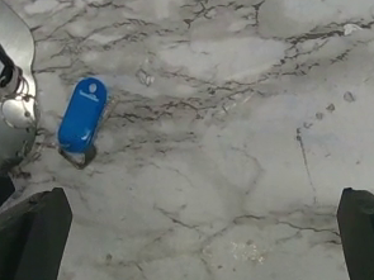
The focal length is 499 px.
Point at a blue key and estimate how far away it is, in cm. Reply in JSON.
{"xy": [82, 113], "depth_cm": 30.8}
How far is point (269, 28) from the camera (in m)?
0.28
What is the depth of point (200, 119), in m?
0.30
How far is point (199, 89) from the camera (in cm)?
29.5
